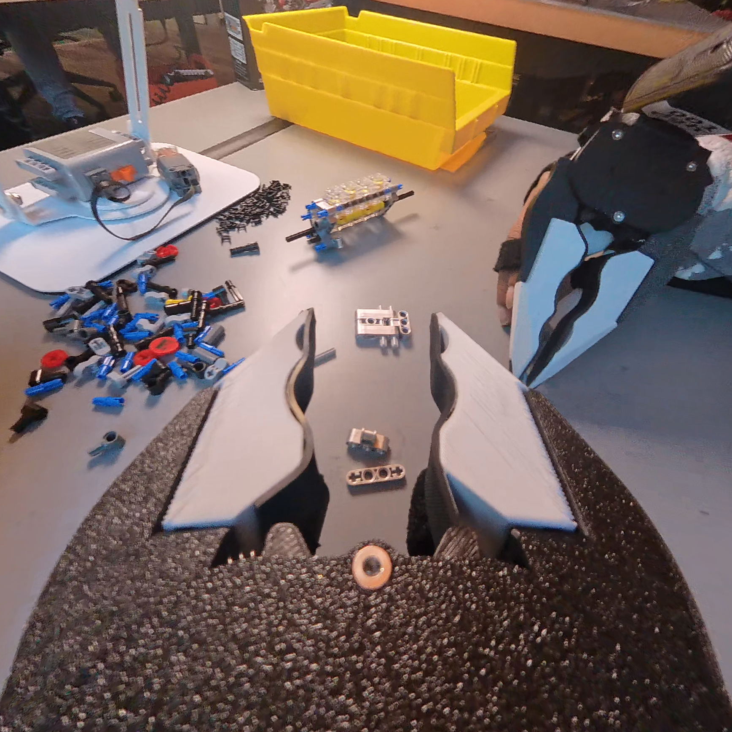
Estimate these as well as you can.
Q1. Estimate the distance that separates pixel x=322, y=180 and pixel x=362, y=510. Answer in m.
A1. roughly 0.351 m

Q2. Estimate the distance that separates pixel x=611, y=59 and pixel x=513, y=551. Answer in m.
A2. roughly 0.722 m

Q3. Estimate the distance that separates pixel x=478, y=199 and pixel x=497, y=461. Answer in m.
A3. roughly 0.385 m

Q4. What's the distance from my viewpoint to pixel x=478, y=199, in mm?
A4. 378 mm or so.

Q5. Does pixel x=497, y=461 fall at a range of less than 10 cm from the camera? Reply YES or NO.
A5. YES

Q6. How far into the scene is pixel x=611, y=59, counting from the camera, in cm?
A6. Estimated at 47.0 cm.

